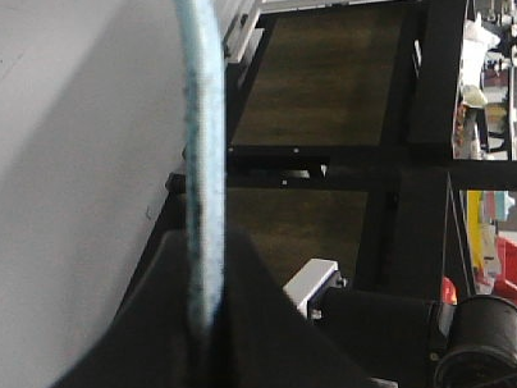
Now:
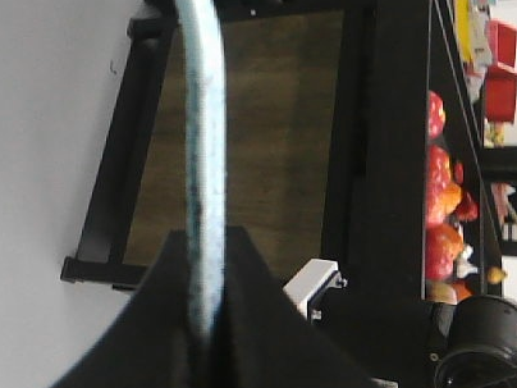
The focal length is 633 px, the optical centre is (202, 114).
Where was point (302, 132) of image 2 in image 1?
hidden
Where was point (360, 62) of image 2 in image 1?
[380, 239]
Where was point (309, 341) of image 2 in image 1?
on the gripper
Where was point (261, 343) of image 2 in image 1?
on the gripper
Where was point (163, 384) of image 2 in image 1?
on the gripper
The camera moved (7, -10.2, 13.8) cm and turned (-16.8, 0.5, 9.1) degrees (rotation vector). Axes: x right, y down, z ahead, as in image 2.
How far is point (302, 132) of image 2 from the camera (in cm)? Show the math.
In image 1: hidden, so can't triangulate
Estimated depth ≈ 128.4 cm
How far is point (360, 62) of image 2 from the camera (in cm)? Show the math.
In image 1: (380, 239)
Lens distortion: small
Corrected for the turn = (380, 239) rotated by (16.8, -0.5, -9.1) degrees = (375, 23)
Disparity in y = 23 - 62 = -39 px
Pixels from centre = 23 - 114 = -91 px
Depth = (focal length · move down - pixels from centre · move ahead) / disparity = (633 · (-10.2) - (-91) · 13.8) / (-39) = (-6456.6 - (-1255.8)) / (-39) = -5200.8 / (-39) = 133.4 cm
